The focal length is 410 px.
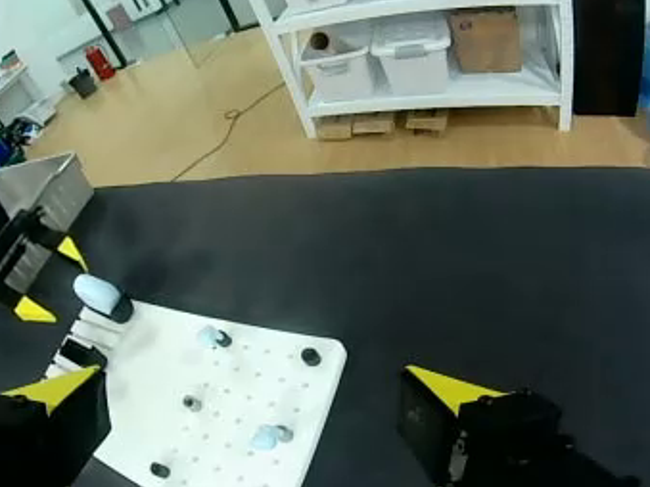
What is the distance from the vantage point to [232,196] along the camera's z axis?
46.0 centimetres

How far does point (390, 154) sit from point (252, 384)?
143.7 centimetres

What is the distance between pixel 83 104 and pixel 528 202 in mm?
4381

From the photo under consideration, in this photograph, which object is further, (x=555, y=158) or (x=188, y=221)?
(x=555, y=158)

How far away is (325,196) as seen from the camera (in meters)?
0.41

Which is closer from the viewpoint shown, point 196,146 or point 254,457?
point 254,457

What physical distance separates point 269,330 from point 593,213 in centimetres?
30.0

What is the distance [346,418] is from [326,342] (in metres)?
0.06

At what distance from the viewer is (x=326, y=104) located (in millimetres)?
1690

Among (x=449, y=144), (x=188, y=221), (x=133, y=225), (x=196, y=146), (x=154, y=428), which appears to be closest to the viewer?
(x=154, y=428)

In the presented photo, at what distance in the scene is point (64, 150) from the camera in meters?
2.84

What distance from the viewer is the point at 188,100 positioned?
2591 millimetres

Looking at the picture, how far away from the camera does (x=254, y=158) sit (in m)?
1.88

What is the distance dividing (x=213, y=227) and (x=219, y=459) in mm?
254

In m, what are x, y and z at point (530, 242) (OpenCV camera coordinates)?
(0.172, 0.000, 0.308)

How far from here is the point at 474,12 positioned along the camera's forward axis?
1287 millimetres

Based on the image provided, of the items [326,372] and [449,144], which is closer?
[326,372]

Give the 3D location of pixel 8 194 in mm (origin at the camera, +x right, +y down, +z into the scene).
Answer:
(-665, -102, 665)

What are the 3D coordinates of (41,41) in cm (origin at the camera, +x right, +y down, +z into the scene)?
(-348.4, -258.1, 370.9)

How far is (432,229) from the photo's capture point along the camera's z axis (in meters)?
0.35

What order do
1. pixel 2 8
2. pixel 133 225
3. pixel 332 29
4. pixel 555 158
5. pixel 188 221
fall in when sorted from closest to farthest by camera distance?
pixel 188 221, pixel 133 225, pixel 555 158, pixel 332 29, pixel 2 8

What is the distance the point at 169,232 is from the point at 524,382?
0.39 meters

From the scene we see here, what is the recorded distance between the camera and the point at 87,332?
0.37 meters
